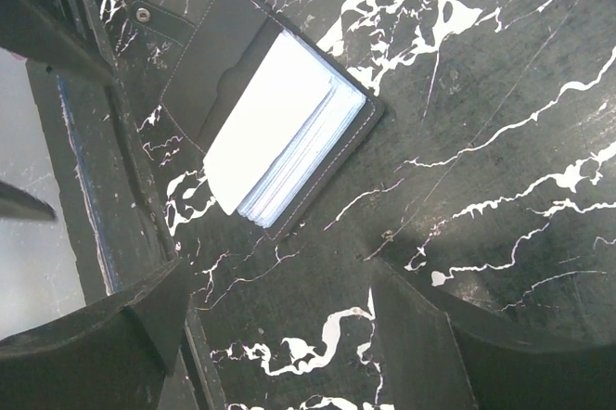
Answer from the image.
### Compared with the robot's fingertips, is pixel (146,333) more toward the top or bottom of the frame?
bottom

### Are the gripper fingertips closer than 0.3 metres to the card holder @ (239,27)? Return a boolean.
true

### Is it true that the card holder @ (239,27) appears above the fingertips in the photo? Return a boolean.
true

